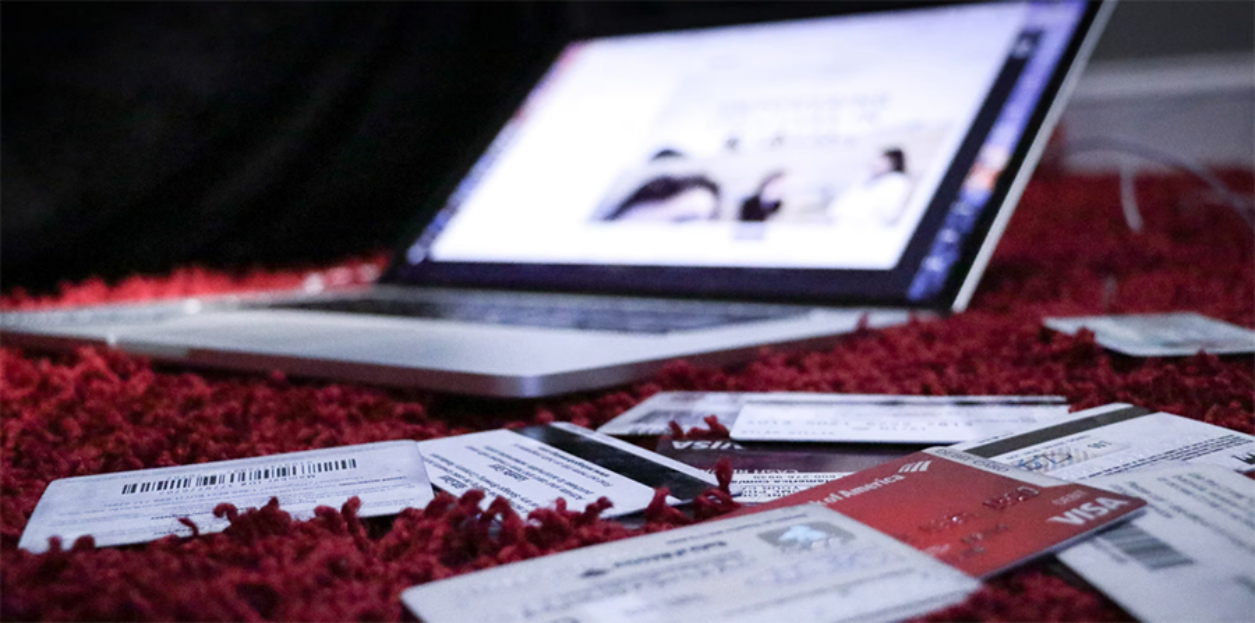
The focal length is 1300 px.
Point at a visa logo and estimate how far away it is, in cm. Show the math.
Position in the image: (1089, 512)
Opposite edges: (1046, 520), (1131, 502)
Size in pixels = sqrt((1131 - 1046)**2 + (520 - 502)**2) = 87 px
Real size ~ 1.6 cm
Distance from the camera = focal length * real size / size in pixels = 1300 * 1.6 / 87 = 23.9 cm
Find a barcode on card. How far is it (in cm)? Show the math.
Position in the image: (241, 475)
Opposite edges: (122, 489), (356, 462)
Size in pixels = sqrt((356 - 122)**2 + (489 - 462)**2) = 236 px
Real size ~ 5.4 cm
Distance from the camera = focal length * real size / size in pixels = 1300 * 5.4 / 236 = 29.7 cm
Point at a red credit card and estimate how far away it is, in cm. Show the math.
Position in the image: (967, 509)
Opposite edges: (738, 512), (1137, 512)
Size in pixels = 1137 - 738 = 399 px
Real size ~ 7.7 cm
Distance from the camera = focal length * real size / size in pixels = 1300 * 7.7 / 399 = 25.1 cm
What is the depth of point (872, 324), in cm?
41.7
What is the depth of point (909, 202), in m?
0.44
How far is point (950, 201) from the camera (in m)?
0.43
